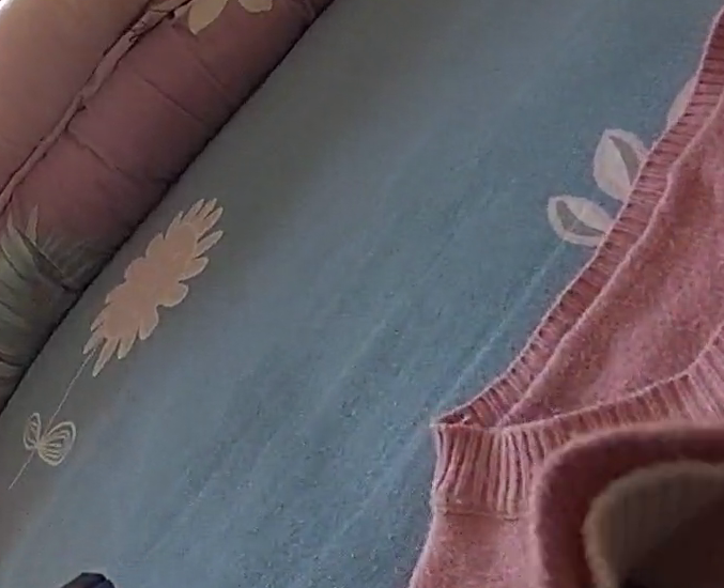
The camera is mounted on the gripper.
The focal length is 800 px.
Relative to the camera, is point (630, 106) nearer than point (384, 141)?
a) Yes b) No
a
How far is point (630, 106) located from point (536, 389)?
a) 11.2 in b) 5.2 in
b
In terms of distance to the camera, which is greater: point (563, 188) or point (536, 389)?
a) point (563, 188) b) point (536, 389)
a
From where this photo was taken, how far away is point (70, 78)?
a) 25.3 in b) 54.8 in c) 37.3 in
a
Can you tell how far point (338, 242) is from the camera?
a) 15.7 in b) 11.1 in c) 31.2 in d) 22.1 in
a
Compute the depth of point (529, 62) in camera coordinates.
a) 14.7 in b) 22.2 in c) 9.8 in d) 6.5 in
a
What distance separates point (563, 188) from point (70, 78)?
a) 19.6 in b) 7.2 in c) 11.9 in d) 32.4 in
a
